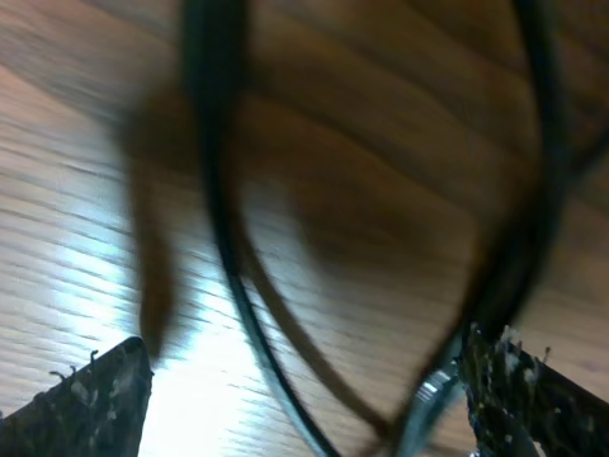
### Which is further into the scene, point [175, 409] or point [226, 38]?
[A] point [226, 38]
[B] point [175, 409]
B

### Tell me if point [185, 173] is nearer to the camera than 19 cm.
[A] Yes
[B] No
A

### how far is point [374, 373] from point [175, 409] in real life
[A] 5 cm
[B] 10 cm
A

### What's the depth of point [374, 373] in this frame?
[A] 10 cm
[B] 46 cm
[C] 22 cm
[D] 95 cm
A

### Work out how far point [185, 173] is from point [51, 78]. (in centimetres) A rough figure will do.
3 cm

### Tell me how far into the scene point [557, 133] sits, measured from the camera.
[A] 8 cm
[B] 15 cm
A

